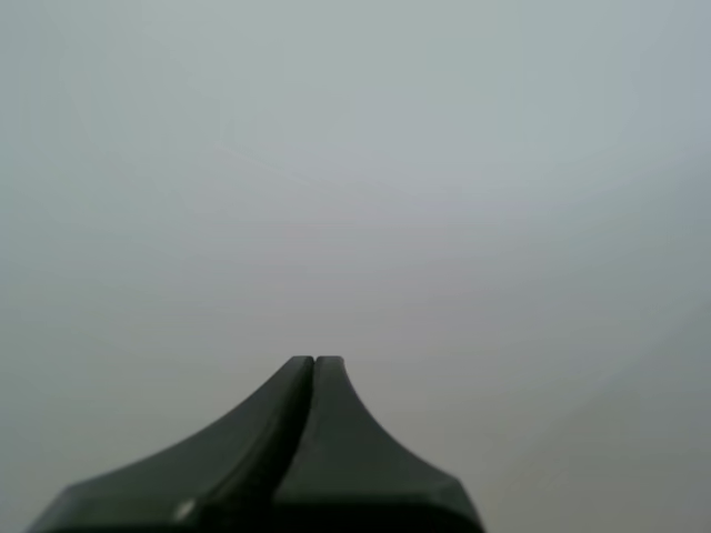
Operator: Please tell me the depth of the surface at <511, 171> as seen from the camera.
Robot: 462 millimeters
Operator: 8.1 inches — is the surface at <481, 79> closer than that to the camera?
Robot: no
